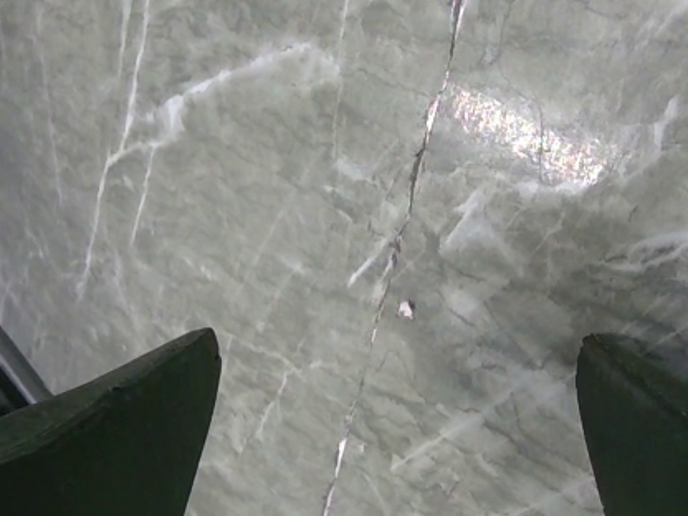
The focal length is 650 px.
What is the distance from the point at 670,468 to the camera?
0.284ft

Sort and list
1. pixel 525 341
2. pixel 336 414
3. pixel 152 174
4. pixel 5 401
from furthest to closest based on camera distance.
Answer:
pixel 5 401 > pixel 152 174 > pixel 336 414 > pixel 525 341

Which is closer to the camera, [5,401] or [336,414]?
[336,414]

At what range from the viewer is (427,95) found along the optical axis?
16.0cm

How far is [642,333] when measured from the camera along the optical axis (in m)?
0.134

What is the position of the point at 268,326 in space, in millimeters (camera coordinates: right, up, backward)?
(-27, -25, -241)

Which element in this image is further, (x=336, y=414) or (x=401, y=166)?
(x=336, y=414)

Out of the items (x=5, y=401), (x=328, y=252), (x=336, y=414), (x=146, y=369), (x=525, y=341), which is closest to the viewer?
(x=146, y=369)

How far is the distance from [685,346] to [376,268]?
89mm

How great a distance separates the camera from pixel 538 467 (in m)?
0.166

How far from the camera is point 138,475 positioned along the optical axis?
0.112 m

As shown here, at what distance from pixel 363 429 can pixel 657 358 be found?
0.110m

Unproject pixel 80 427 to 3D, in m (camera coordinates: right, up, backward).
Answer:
(-0.037, -0.024, -0.096)

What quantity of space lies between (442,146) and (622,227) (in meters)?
0.050

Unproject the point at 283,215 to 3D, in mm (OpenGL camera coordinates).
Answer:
(-19, 14, -216)

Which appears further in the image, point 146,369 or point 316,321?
point 316,321

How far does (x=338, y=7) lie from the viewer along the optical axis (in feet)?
0.571

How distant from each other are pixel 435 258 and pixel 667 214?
6.4cm

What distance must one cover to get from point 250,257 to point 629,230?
141mm

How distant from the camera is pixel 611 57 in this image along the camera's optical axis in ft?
0.407

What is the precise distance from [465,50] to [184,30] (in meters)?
0.119

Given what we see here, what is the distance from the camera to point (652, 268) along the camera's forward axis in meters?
0.129

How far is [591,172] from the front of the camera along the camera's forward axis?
0.438 ft
